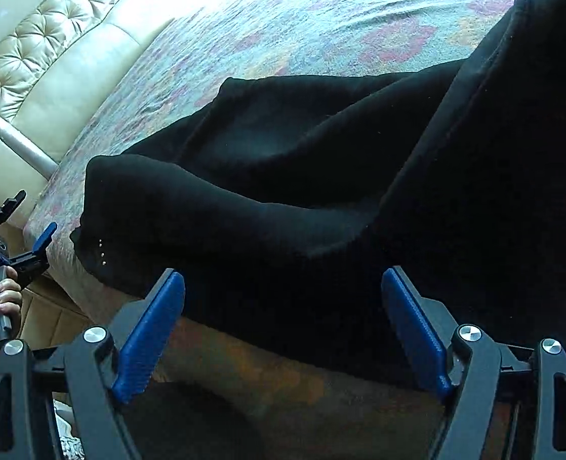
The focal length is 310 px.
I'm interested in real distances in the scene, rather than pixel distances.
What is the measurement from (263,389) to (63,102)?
3.896ft

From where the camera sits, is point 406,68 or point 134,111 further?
point 134,111

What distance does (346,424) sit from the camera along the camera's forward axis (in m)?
0.133

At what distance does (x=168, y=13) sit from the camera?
114.4 centimetres

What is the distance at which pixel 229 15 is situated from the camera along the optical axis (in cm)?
62.1

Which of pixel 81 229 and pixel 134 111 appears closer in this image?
pixel 81 229

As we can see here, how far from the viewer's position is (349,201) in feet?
0.580

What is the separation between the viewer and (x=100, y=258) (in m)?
0.321

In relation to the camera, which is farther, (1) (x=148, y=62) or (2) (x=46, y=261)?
(1) (x=148, y=62)

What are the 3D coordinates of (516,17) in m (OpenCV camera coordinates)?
(0.099, -0.085, 0.079)

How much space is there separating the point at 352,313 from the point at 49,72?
129.1cm

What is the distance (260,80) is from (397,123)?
166mm

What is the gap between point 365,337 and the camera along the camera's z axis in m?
0.138

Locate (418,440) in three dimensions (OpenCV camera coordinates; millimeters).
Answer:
(61, 100, 110)

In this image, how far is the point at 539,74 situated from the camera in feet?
0.266

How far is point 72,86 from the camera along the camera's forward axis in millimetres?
881

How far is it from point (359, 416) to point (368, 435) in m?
0.012
